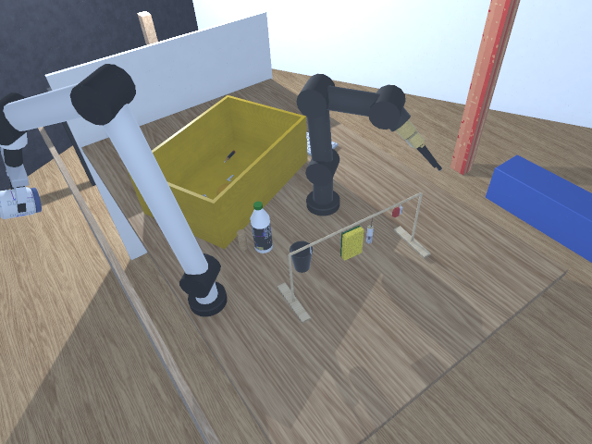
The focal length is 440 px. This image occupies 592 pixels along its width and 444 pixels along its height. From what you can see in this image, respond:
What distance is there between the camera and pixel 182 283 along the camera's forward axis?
1289 millimetres

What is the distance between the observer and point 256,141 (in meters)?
2.013

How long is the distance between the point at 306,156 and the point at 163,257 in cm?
74.9

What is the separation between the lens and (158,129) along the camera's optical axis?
218.5 centimetres

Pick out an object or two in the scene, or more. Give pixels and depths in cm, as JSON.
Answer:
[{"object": "bottle", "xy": [261, 228], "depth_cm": 147.4}, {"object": "sponge", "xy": [351, 242], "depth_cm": 132.2}, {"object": "cup", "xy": [302, 262], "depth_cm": 129.7}, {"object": "jar", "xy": [11, 204], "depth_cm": 126.0}]

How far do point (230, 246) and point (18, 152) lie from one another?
710mm

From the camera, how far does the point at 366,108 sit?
137.2 cm

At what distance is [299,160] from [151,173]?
90.6cm

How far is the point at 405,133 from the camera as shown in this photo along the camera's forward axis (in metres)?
1.396

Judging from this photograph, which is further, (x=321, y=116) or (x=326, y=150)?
(x=326, y=150)

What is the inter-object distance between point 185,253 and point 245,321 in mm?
300

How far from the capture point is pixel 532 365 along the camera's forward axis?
2.064 m

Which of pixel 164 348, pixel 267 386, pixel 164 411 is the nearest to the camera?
pixel 164 348

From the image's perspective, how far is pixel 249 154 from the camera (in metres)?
1.990

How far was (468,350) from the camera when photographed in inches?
49.41

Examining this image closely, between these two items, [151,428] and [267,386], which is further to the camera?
[151,428]

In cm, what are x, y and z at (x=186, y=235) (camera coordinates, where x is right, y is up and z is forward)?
(-29.6, -3.6, 118.9)

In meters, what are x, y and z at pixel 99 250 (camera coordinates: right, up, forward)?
(-1.218, -0.175, 2.734)
